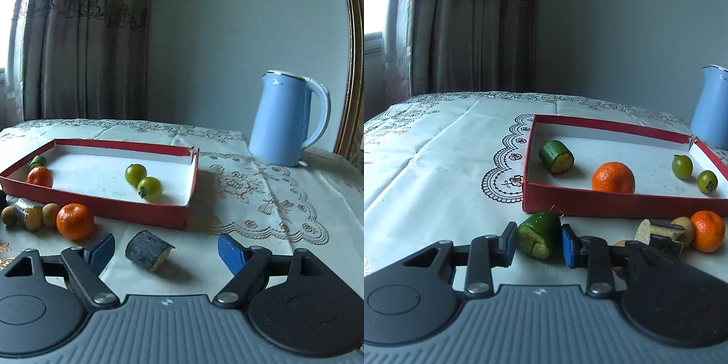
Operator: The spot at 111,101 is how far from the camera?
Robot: The depth is 47.5 inches.
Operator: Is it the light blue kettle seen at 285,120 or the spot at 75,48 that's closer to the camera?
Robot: Closer: the light blue kettle seen at 285,120
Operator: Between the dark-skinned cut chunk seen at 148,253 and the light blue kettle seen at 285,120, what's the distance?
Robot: 17.3 inches or so.
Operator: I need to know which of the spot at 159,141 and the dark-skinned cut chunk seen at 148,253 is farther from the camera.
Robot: It's the spot at 159,141.
